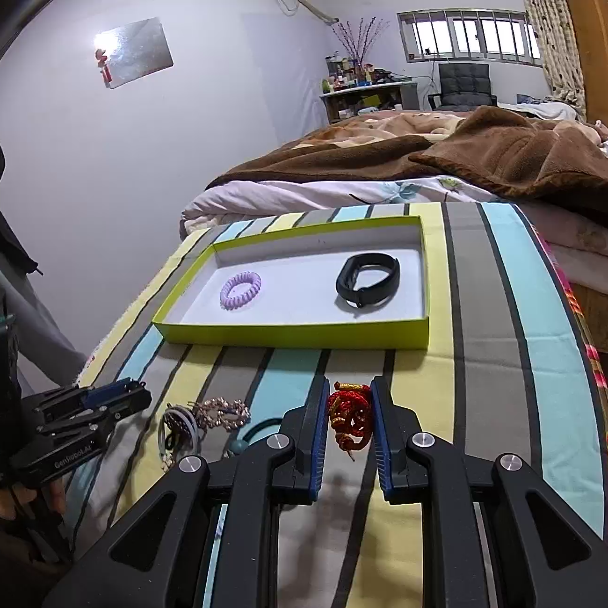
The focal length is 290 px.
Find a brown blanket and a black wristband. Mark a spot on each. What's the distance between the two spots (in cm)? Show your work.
Brown blanket: pixel (516, 157), depth ~ 44.4 cm
Black wristband: pixel (373, 294), depth ~ 24.5 cm
Difference across the image ~ 44.0 cm
Depth difference = 44.4 - 24.5 = 19.9 cm
Distance = sqrt(difference across the image**2 + depth difference**2) = sqrt(44.0**2 + 19.9**2) = 48.3 cm
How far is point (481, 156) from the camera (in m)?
0.520
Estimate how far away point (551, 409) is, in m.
0.147
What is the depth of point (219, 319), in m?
0.288
